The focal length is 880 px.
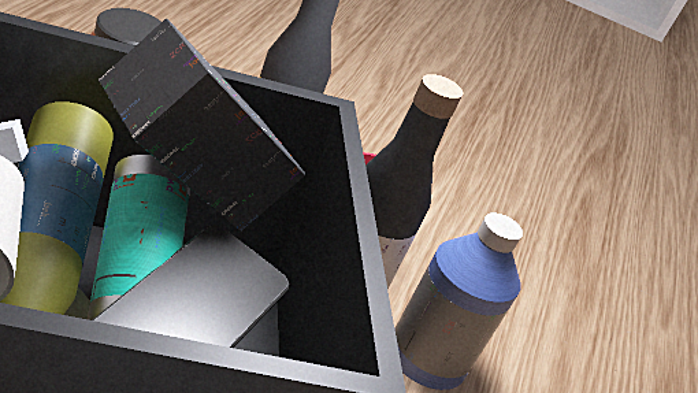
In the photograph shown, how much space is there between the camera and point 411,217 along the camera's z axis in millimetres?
653

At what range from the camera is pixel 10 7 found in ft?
3.177

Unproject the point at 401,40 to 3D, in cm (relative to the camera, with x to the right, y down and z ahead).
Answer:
(7.3, -21.9, 125.9)

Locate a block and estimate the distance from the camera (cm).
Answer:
[4,140], 56.5 cm

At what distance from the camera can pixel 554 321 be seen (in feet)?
2.795

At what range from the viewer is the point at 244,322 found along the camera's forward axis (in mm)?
565

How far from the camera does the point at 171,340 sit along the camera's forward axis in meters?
0.429

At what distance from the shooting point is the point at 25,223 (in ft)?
1.802

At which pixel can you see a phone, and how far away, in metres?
(203,292), 0.567 metres

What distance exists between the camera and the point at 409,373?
0.718 metres

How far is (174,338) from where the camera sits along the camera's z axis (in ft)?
1.413

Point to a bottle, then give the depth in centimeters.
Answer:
[459,304], 67.1 centimeters
